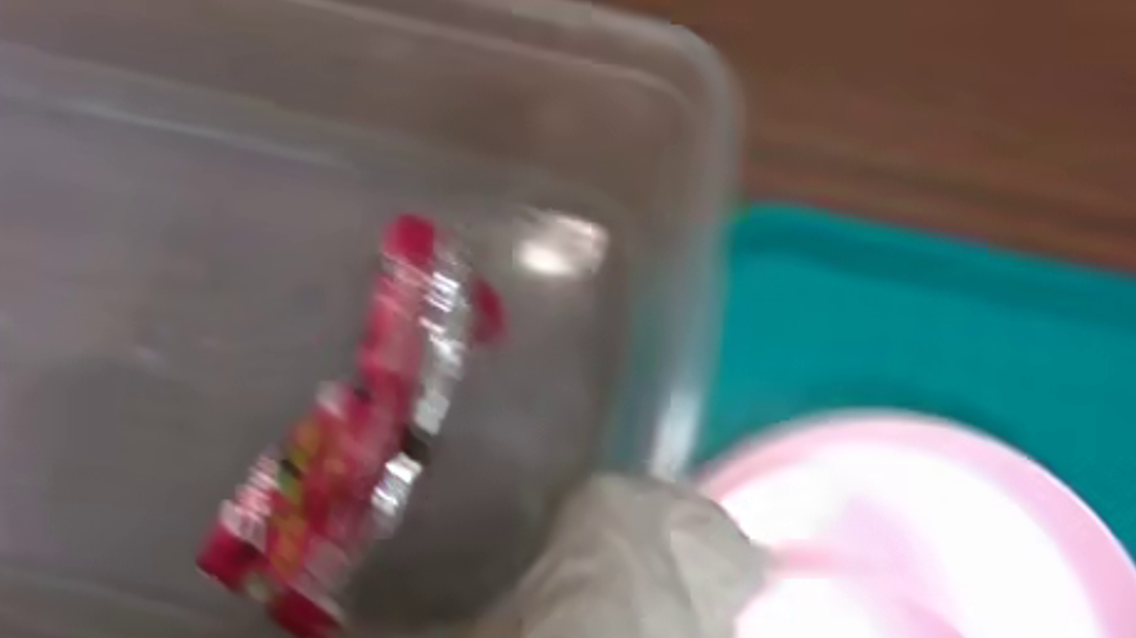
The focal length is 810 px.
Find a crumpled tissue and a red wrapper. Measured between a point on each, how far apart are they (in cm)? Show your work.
Crumpled tissue: pixel (674, 631), depth ~ 10.3 cm
Red wrapper: pixel (342, 431), depth ~ 23.9 cm
Difference across the image ~ 7.6 cm
Depth difference = 23.9 - 10.3 = 13.6 cm
Distance = sqrt(difference across the image**2 + depth difference**2) = sqrt(7.6**2 + 13.6**2) = 15.6 cm
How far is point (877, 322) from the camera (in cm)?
29.0
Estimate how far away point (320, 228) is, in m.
0.288
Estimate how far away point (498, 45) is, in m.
0.200
